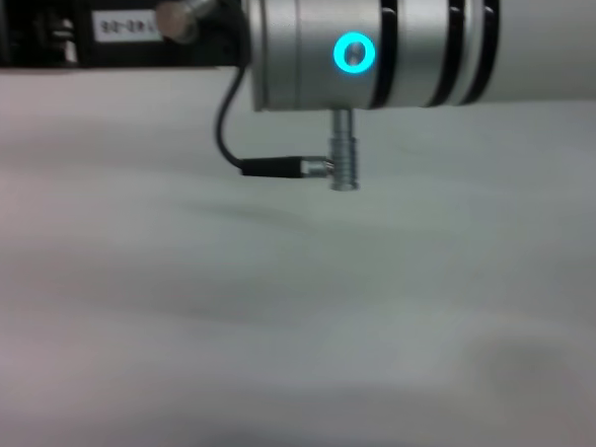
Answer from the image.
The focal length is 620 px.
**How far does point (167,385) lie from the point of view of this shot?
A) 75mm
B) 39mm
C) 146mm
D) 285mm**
D

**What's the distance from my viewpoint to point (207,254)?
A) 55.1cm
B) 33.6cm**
B

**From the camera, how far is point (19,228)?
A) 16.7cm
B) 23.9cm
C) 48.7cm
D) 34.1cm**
D

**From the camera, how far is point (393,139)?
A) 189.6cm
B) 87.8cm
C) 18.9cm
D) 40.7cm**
D

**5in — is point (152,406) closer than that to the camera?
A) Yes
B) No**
B

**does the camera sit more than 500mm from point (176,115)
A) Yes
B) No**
B

